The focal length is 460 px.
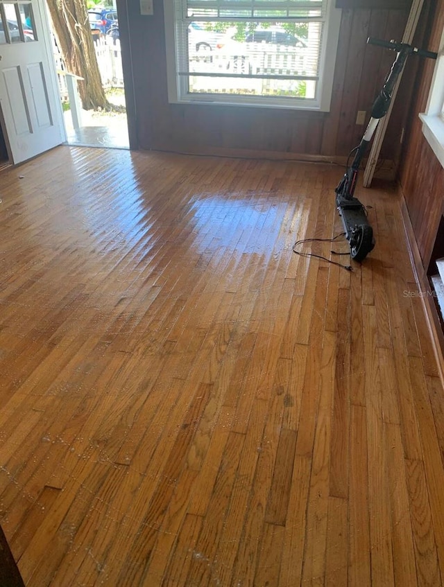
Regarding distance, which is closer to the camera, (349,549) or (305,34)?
(349,549)

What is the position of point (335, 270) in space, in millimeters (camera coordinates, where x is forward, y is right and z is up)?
(2689, 668, 135)

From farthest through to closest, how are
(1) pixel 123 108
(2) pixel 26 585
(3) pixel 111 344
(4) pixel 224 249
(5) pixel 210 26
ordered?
1. (1) pixel 123 108
2. (5) pixel 210 26
3. (4) pixel 224 249
4. (3) pixel 111 344
5. (2) pixel 26 585

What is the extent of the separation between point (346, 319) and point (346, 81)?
282 cm

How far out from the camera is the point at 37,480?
1.48m

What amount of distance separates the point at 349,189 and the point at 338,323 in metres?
1.54

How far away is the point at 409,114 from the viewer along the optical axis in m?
3.93

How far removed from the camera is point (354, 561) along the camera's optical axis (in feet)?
4.19

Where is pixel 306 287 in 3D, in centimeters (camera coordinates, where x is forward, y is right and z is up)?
(252, 47, 3)

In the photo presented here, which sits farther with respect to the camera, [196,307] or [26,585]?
[196,307]

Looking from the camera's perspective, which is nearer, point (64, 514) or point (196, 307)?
point (64, 514)

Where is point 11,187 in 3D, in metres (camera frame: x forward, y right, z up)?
(3.92, -1.81, 0.91)

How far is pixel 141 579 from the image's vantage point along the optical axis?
4.04 ft

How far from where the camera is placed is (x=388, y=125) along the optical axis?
13.6 feet

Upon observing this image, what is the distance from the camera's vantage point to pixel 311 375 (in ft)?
6.31

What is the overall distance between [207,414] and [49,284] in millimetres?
1309

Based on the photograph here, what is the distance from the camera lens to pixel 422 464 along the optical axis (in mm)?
1550

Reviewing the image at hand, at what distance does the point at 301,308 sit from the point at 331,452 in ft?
2.97

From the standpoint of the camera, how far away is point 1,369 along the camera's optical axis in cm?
194

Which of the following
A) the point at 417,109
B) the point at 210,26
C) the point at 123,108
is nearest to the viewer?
the point at 417,109

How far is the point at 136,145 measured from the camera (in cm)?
494

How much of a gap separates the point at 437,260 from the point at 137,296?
157cm

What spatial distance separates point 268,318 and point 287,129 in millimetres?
2873
